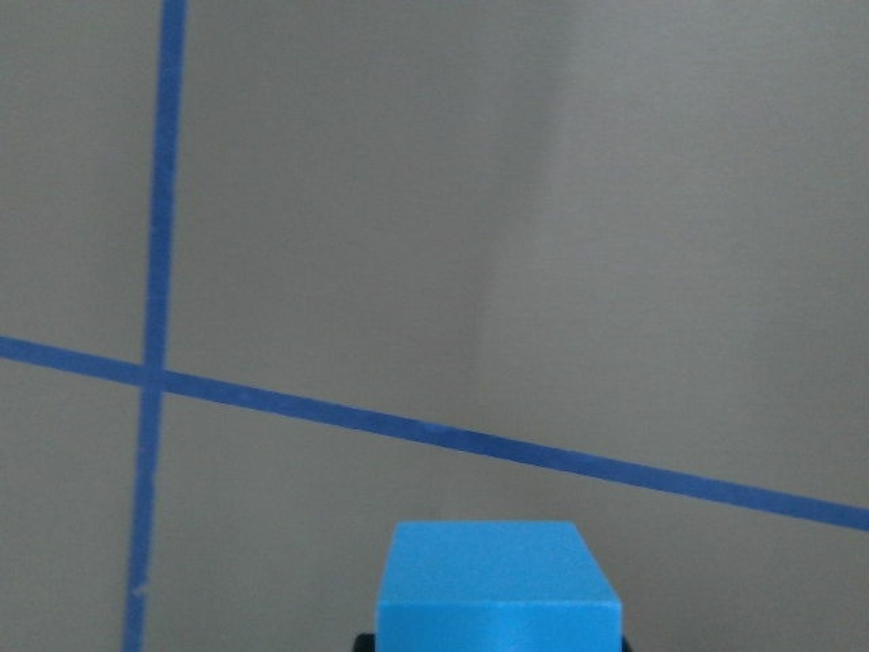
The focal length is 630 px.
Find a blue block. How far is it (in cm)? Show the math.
Pixel: (469, 584)
Endpoints: (380, 586), (610, 586)
Size in the image = 610 - 380 = 230 px
Real size ≈ 4.8 cm
Distance = focal length · real size / size in the image = 630 · 4.8 / 230 = 13.1 cm
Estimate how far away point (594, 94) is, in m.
0.25
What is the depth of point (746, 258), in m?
0.26
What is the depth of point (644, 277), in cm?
25.9
